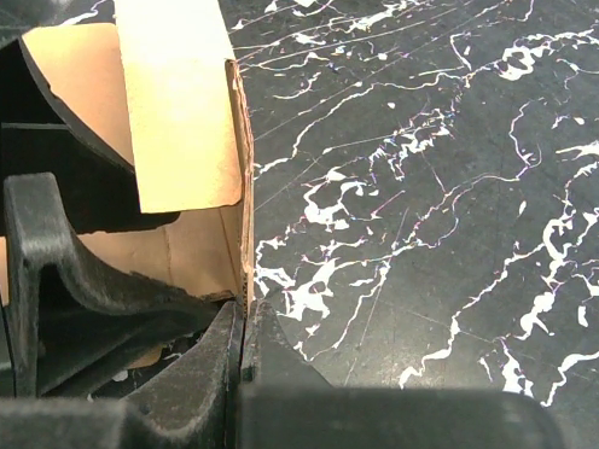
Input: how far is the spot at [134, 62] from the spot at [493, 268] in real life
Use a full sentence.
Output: The segment joining the spot at [493, 268] and the spot at [134, 62] has a length of 0.214 metres.
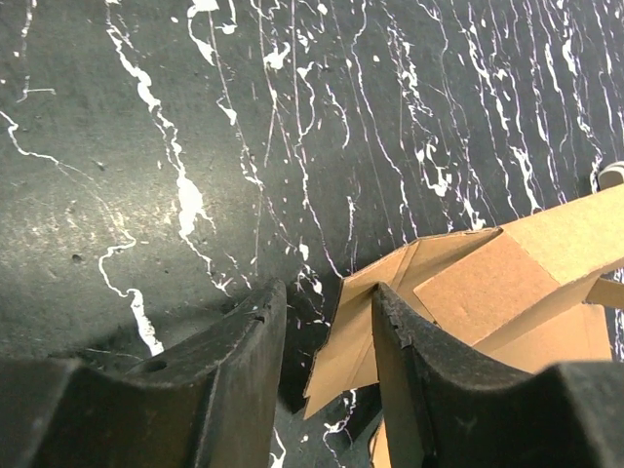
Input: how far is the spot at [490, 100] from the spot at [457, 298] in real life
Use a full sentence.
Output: The segment joining the spot at [457, 298] and the spot at [490, 100] has a length of 0.284 metres.
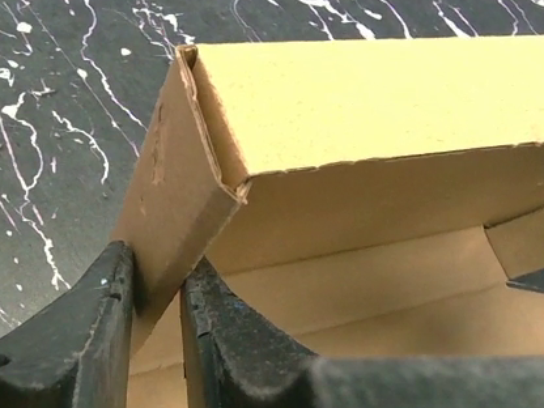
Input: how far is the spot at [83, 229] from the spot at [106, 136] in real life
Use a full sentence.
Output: The segment joining the spot at [106, 136] and the spot at [83, 229] has a length of 0.047 metres.
